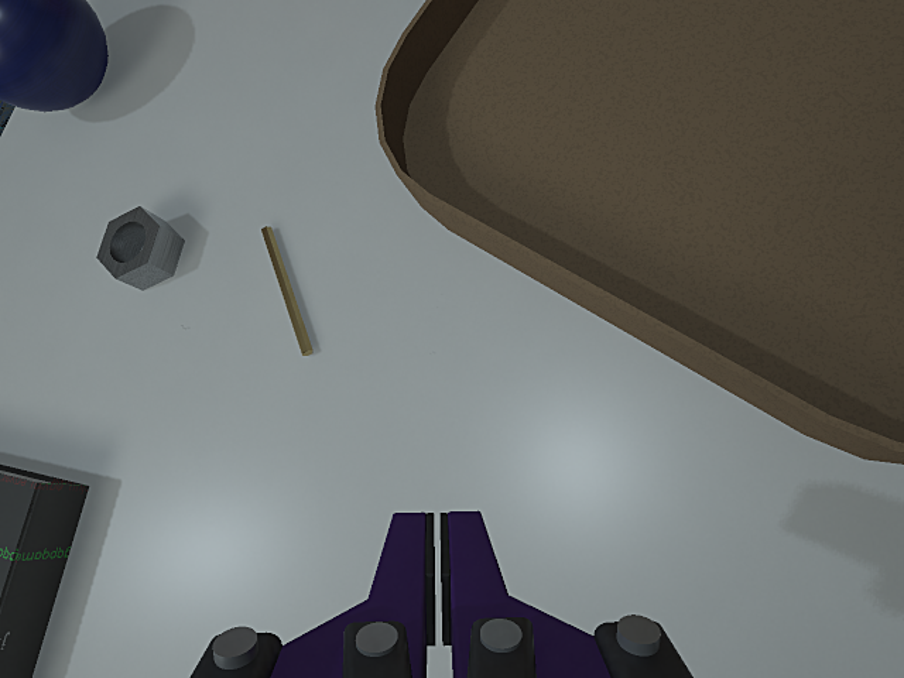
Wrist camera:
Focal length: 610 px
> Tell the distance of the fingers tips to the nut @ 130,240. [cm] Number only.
20.1
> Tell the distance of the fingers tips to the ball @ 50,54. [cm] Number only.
25.6
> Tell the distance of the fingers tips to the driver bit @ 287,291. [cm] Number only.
13.7
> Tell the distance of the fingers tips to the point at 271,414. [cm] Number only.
12.3
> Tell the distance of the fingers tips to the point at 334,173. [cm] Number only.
16.3
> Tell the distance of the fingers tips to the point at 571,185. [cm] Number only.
12.9
